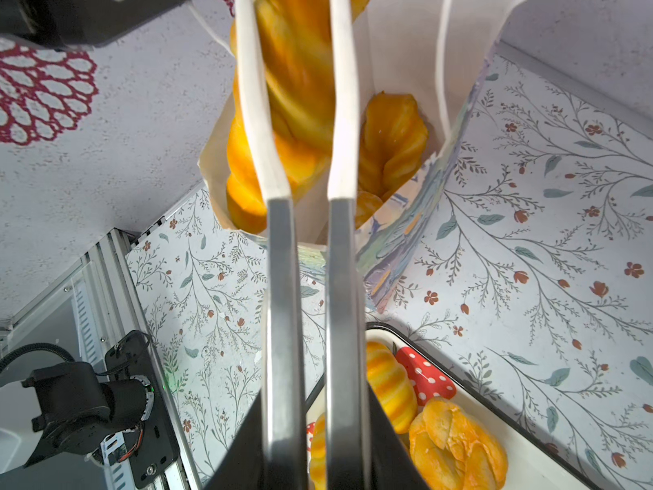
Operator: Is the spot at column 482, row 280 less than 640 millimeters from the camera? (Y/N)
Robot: Y
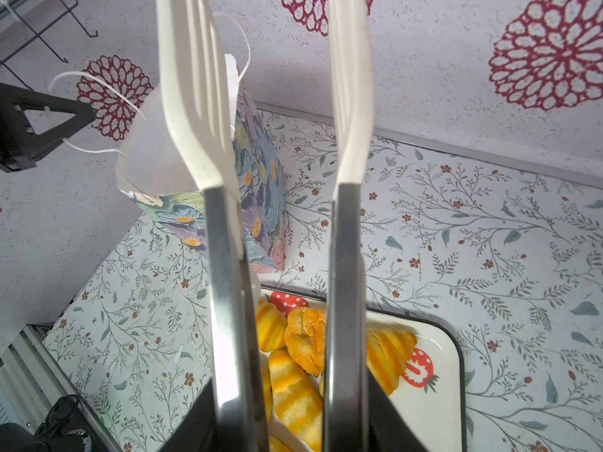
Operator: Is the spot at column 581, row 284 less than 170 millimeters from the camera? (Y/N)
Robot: N
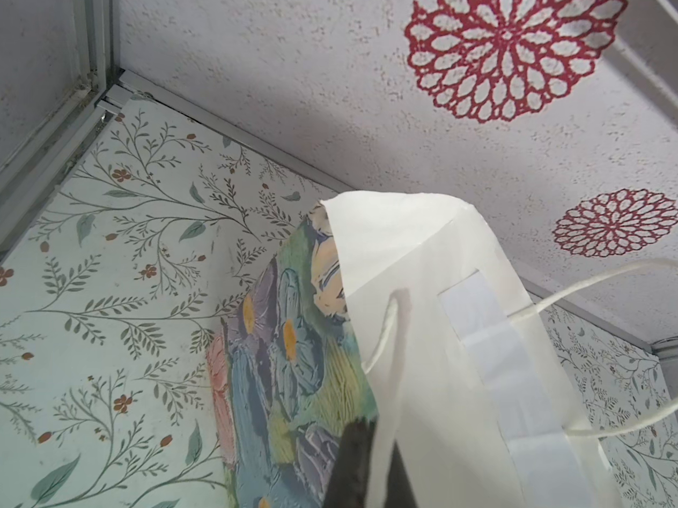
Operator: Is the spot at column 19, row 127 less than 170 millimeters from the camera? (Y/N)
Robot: N
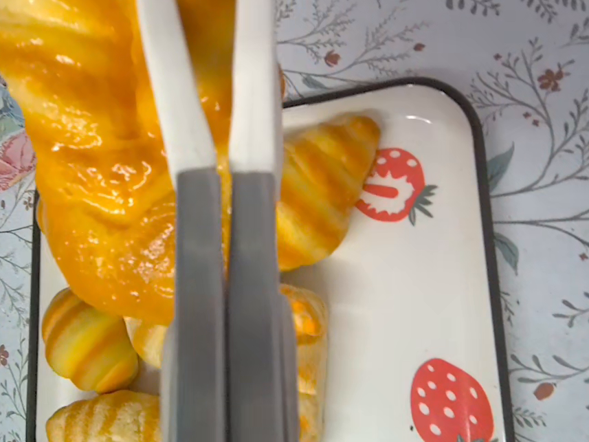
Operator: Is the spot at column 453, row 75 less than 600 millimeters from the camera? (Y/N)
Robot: Y
